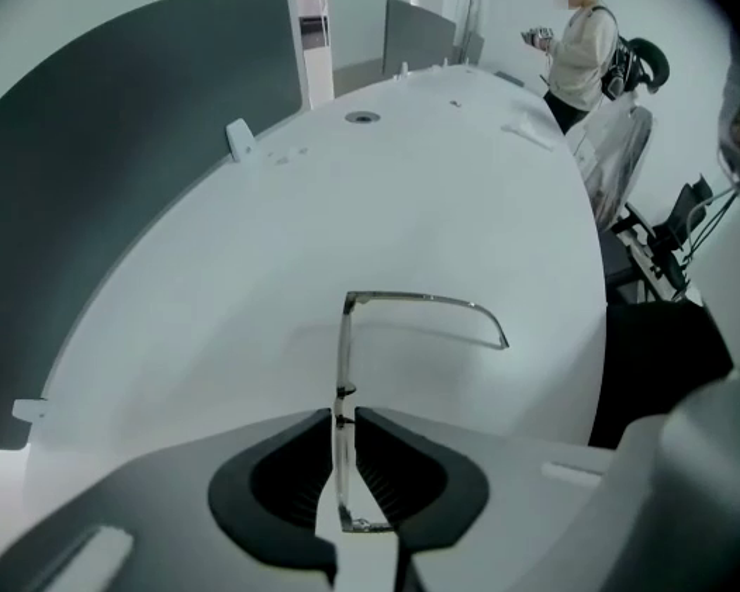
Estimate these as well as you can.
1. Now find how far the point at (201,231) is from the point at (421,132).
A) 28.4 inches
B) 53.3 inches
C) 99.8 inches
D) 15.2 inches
D
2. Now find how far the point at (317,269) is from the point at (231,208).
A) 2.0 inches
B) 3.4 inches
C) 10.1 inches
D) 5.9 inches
D
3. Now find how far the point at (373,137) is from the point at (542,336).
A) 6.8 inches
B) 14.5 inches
B
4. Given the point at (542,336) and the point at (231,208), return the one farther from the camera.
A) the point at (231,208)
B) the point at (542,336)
A
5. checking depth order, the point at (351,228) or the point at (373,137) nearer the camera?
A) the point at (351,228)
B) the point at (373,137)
A
